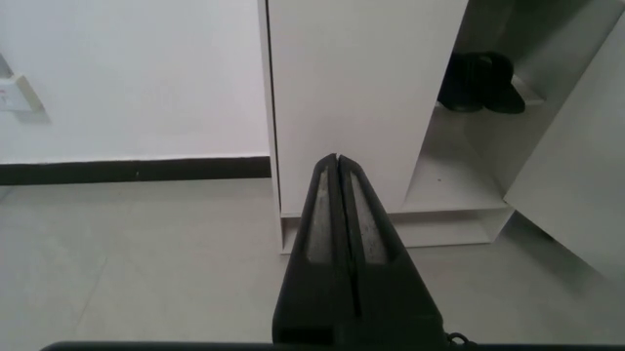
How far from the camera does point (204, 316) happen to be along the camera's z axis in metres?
0.606

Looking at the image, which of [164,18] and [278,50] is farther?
[164,18]

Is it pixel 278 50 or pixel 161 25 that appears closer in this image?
pixel 278 50

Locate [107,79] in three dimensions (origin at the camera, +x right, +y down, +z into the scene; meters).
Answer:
(-0.425, -0.206, 0.670)

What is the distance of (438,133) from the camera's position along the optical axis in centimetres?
80.5

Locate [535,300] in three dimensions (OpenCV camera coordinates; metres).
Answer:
(0.460, 0.252, 0.651)

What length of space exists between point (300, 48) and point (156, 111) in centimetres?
48.1

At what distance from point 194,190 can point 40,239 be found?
0.348 metres

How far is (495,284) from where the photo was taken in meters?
0.675

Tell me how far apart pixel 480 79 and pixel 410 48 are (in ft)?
0.788

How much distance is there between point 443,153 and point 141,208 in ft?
2.440

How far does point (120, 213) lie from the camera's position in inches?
30.55

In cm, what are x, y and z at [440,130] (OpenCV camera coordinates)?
(32.9, -12.1, 81.3)

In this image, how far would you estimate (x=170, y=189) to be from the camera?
32.81 inches

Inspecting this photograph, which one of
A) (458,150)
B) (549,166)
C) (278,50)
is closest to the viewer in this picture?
(278,50)

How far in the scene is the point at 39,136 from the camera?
747 mm

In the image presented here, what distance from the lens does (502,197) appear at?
0.662 metres

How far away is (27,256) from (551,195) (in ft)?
3.467

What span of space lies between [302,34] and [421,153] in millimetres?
478

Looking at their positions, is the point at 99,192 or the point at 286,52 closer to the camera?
the point at 286,52

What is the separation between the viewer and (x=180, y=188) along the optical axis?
0.838 m

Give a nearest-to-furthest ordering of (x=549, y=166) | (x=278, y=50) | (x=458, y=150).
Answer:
(x=278, y=50) < (x=549, y=166) < (x=458, y=150)

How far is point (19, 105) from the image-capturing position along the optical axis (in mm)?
673
